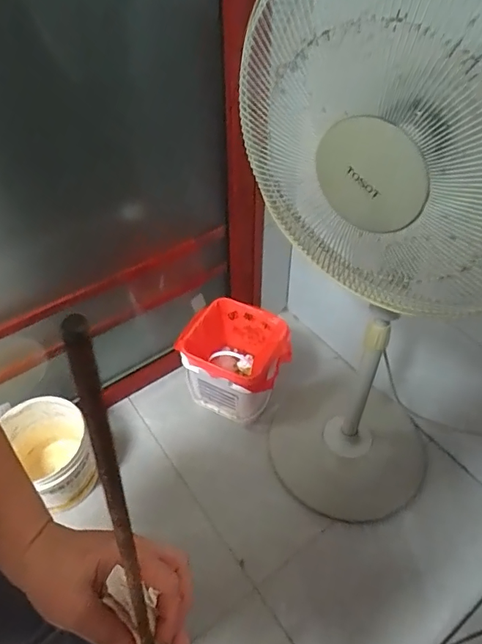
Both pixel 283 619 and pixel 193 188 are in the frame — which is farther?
pixel 193 188

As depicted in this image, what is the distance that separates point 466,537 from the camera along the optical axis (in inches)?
41.03

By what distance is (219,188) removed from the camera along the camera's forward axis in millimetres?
1359

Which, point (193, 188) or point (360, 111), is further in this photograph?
point (193, 188)

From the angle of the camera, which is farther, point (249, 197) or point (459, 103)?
point (249, 197)

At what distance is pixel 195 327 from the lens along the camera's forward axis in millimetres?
1169

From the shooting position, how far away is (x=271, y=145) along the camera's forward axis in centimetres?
56.5

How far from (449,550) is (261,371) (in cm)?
55.9

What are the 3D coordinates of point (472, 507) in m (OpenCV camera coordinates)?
(0.529, 0.423, 1.082)

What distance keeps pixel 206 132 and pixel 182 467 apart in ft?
2.875

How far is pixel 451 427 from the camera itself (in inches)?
41.19

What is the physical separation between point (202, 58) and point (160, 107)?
0.828 feet

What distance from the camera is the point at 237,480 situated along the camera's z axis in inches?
45.01

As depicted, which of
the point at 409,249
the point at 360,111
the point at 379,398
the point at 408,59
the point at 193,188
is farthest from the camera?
the point at 193,188

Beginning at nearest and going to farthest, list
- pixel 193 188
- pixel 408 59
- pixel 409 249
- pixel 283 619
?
1. pixel 408 59
2. pixel 409 249
3. pixel 283 619
4. pixel 193 188

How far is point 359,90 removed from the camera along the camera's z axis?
0.431 m

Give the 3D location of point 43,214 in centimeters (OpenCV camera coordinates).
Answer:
(-69.6, -37.9, 161.5)

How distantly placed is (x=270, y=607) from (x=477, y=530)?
485 millimetres

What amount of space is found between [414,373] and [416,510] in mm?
312

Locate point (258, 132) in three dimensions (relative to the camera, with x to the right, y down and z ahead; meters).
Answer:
(0.022, -0.236, 0.576)

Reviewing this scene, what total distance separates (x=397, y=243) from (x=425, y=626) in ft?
2.751

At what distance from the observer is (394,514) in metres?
1.081

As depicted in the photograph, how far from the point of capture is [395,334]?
1.118m
